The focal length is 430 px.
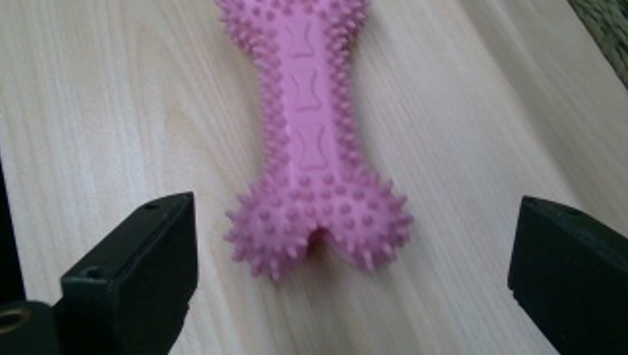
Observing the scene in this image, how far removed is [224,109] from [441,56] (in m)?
0.09

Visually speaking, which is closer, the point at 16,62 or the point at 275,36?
the point at 275,36

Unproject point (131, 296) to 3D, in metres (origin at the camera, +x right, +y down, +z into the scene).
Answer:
(-0.028, 0.018, 0.065)

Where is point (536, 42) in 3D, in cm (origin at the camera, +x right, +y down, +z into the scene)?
(9.3, -5.7, 18.0)

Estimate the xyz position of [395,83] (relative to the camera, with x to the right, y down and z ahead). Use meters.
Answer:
(0.033, -0.038, 0.175)

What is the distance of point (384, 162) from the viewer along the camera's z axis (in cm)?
16.5

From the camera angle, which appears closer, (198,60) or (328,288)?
(328,288)

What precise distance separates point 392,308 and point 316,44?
96mm

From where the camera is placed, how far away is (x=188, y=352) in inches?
5.68

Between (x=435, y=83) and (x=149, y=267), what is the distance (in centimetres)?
14.0

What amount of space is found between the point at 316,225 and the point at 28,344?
85 mm

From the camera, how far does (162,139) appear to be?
16.9 cm

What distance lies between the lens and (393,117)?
0.17 m

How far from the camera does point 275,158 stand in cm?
14.0

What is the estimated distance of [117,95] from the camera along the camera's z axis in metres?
0.18

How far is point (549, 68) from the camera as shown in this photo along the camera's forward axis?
176 millimetres

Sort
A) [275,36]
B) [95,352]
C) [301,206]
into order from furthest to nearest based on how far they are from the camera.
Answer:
[275,36], [301,206], [95,352]

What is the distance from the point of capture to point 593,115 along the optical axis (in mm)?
169

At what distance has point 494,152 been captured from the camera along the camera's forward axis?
165 millimetres

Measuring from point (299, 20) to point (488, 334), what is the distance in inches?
5.01

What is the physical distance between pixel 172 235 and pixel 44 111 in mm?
131

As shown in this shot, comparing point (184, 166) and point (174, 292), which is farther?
point (184, 166)

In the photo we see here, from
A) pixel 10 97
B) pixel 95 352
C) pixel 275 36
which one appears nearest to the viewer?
pixel 95 352
